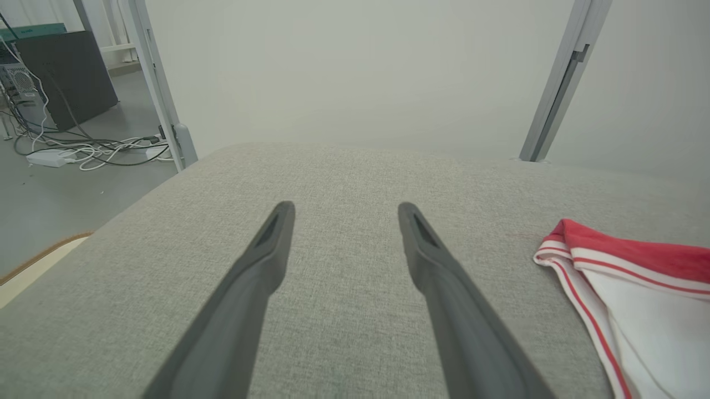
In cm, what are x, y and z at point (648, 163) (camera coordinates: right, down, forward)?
(71.0, -6.7, 62.5)

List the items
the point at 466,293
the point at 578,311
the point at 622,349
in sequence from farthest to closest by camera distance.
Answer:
the point at 578,311 → the point at 622,349 → the point at 466,293

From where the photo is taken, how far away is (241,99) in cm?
76.9

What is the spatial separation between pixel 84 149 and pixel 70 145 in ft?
0.457

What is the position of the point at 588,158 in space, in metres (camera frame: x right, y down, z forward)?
(0.578, -0.079, 0.654)

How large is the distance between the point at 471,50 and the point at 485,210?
1.509ft

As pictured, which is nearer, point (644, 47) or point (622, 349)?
point (622, 349)

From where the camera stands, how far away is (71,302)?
0.195 metres

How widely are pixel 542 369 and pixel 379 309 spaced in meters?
0.101

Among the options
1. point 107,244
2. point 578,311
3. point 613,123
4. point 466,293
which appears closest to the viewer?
point 466,293

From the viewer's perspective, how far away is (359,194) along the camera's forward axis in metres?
0.306

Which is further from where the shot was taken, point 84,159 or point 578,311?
point 84,159

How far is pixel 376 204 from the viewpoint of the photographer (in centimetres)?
28.8

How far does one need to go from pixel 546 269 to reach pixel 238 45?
2.569ft

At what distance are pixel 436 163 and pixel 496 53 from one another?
0.369 metres

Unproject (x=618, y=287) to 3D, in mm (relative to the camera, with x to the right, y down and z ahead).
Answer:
(184, 67, 181)

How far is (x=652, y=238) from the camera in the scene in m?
0.239

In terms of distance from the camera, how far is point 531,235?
24.5 centimetres

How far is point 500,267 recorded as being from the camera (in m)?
0.215

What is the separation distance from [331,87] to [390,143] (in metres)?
0.209

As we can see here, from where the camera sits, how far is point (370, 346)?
0.544 ft

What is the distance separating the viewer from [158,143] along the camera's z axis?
127.9cm

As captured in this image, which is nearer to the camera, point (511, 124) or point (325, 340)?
point (325, 340)
